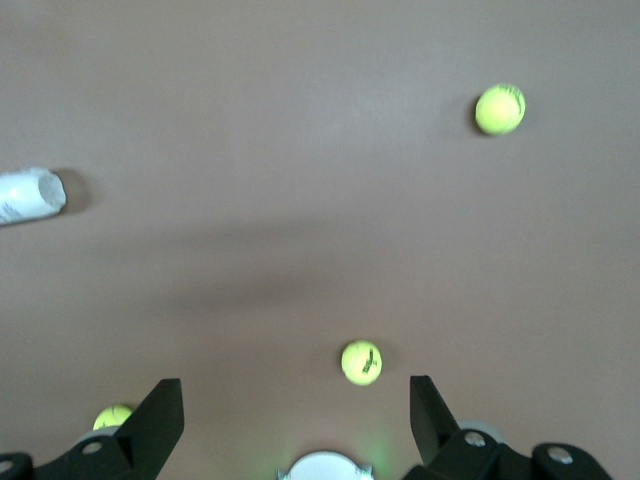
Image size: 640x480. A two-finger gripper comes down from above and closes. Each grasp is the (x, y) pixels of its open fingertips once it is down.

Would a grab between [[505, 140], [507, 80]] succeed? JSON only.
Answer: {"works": true}

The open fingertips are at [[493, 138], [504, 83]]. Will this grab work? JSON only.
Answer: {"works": true}

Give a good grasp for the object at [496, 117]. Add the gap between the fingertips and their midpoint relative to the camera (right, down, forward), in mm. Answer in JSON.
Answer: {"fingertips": [[492, 81], [503, 140]], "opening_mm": 86, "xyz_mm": [258, -191, 565]}

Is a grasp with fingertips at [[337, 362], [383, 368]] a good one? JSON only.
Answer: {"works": true}

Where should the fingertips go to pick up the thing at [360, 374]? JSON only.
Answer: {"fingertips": [[336, 363], [386, 357]]}

